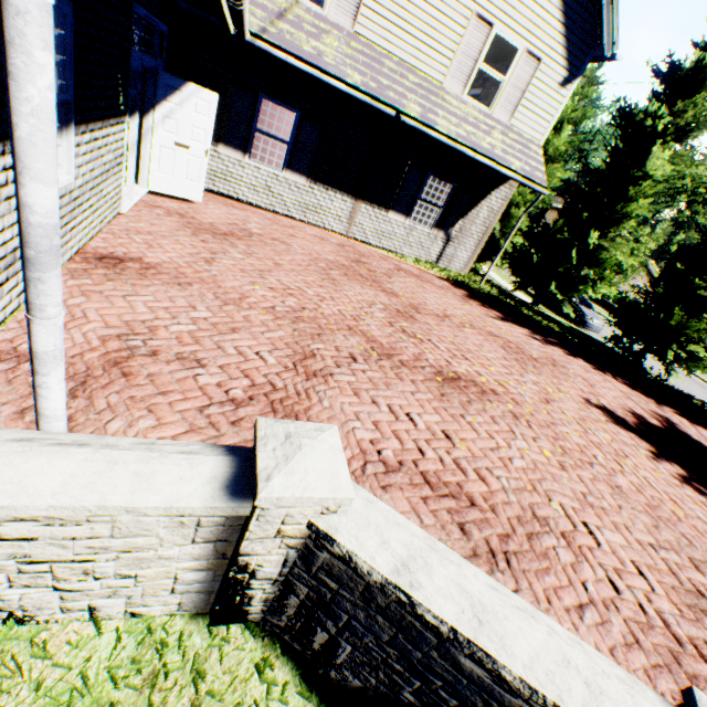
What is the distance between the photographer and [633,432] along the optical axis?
6.27m

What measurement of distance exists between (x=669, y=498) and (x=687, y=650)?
2550 millimetres

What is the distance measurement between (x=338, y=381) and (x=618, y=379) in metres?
8.01

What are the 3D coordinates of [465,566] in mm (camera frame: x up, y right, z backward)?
(-1065, 562, -1771)

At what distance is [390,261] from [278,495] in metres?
9.68

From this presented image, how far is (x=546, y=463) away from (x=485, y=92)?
14.9 metres

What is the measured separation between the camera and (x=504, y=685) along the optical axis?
1.58 m

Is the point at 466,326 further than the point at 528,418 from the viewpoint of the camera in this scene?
Yes

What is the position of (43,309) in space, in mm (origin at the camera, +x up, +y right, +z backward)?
(169, -1202, -1371)

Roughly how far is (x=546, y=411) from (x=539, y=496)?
2.18 metres

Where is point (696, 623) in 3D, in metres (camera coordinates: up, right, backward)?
(-2.41, 3.06, -3.16)

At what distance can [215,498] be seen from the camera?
1598mm

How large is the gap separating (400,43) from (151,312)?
9.07 meters

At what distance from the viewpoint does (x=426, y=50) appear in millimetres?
8844

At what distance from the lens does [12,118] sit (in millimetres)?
1047

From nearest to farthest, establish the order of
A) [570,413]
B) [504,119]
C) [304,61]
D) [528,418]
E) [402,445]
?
[402,445] → [528,418] → [570,413] → [304,61] → [504,119]

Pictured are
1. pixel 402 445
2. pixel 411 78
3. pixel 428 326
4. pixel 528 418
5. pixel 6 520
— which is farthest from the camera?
pixel 411 78

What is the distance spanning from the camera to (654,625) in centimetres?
296

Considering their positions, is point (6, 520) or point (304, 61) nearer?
point (6, 520)

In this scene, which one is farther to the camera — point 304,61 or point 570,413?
point 304,61

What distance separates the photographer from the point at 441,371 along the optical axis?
5445mm

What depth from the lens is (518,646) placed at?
1.54 metres

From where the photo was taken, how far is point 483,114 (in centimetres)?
986
